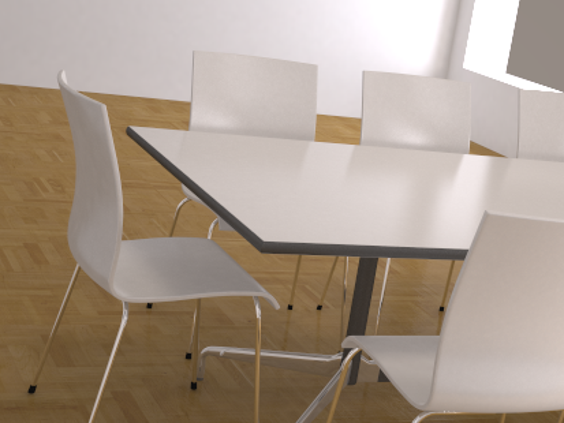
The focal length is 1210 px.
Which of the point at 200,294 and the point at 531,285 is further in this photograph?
the point at 200,294

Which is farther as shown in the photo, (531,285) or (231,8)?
(231,8)

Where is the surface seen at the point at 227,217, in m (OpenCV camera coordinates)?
(-0.13, 0.01, 2.94)

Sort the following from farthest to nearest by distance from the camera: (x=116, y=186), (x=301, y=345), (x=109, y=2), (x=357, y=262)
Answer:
(x=109, y=2) → (x=357, y=262) → (x=301, y=345) → (x=116, y=186)

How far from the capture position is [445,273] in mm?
5427

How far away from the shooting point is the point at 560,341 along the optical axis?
264 cm

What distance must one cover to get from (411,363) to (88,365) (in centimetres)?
133

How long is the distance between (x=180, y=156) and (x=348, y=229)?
0.73 m

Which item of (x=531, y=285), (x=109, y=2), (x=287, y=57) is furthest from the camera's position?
(x=287, y=57)

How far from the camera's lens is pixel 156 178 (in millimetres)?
6395

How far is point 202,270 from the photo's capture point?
10.7 ft

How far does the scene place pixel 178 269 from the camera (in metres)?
3.27

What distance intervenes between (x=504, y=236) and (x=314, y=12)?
22.4ft

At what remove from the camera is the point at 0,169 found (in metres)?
6.06

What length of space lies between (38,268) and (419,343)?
6.91 feet

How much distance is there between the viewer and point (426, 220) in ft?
10.4

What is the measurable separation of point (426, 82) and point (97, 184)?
6.35ft

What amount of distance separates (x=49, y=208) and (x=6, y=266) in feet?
2.99

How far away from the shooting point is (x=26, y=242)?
4965 millimetres

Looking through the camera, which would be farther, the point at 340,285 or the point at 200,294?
the point at 340,285

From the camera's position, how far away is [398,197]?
11.1 ft

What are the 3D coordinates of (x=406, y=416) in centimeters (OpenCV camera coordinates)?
(38, 63, 376)

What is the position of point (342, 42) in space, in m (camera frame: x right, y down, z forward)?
(0.46, -1.29, 9.24)
